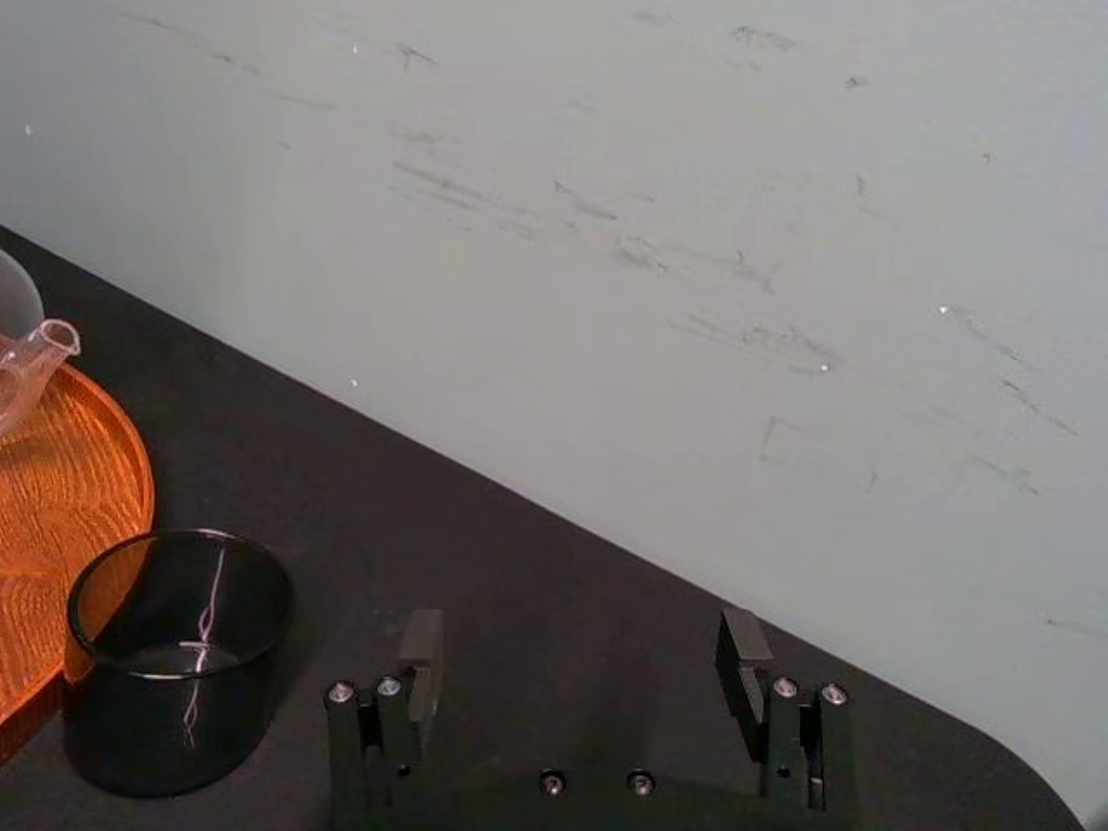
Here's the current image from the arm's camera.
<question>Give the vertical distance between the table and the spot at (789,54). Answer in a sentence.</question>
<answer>It's 28 centimeters up.</answer>
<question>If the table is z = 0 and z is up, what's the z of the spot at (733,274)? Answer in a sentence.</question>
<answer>It's 18 centimeters up.</answer>
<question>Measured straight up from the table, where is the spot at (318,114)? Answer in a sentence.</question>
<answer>Its height is 17 centimeters.</answer>
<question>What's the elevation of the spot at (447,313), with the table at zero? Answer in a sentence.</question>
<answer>Its height is 9 centimeters.</answer>
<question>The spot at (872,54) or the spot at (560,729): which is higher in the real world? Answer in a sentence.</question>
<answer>It's the spot at (872,54).</answer>
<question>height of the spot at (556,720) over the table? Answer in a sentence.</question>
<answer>Its height is 0 centimeters.</answer>
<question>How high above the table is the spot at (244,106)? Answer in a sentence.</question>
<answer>It's 16 centimeters up.</answer>
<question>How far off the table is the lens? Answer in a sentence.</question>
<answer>It's 24 centimeters up.</answer>
